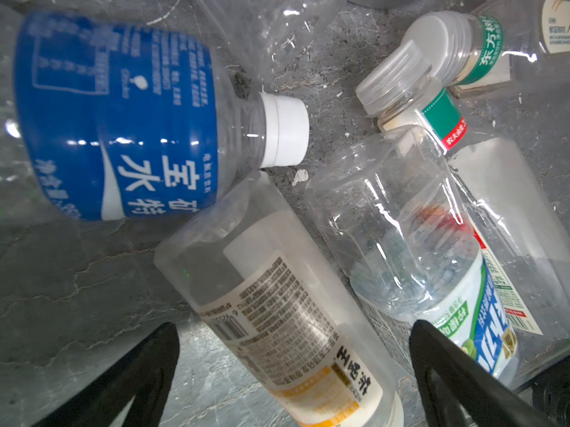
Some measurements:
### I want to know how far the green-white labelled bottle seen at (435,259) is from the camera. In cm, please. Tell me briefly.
About 11.3 cm.

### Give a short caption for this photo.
Gripper above assorted plastic bottles

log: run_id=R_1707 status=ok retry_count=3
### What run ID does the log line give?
The run ID in the log line is R_1707.

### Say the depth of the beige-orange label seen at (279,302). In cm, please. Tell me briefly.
9.1 cm or so.

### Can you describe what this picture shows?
Several clear plastic bottles with different labels lie on a grey, scuffed surface, with two dark gripper fingers at the bottom of the view.

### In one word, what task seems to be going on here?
Grasping

